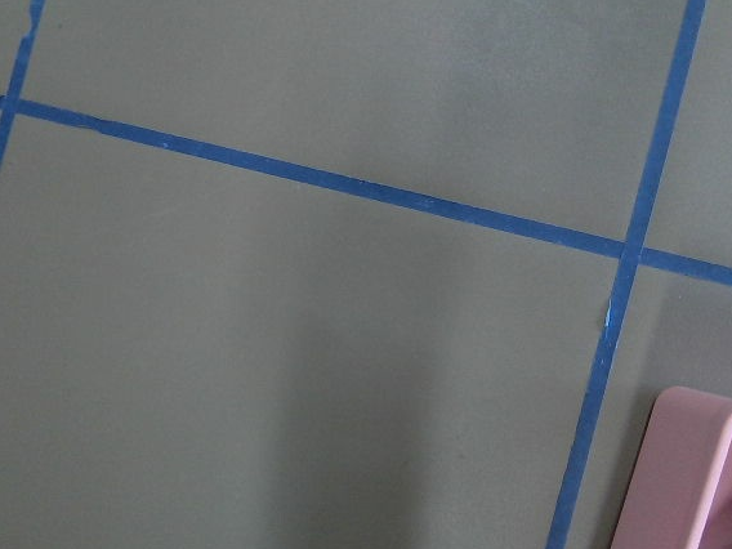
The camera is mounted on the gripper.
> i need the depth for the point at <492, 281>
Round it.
14 inches
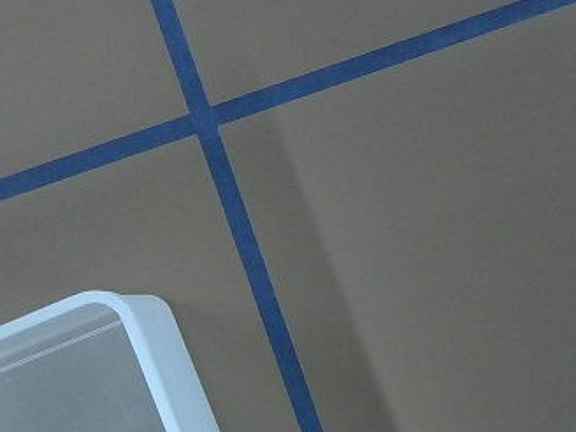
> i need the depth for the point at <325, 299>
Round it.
15 inches
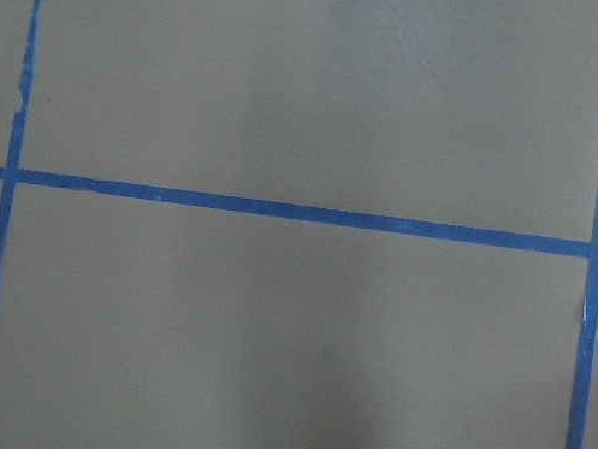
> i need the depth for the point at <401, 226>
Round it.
14 inches
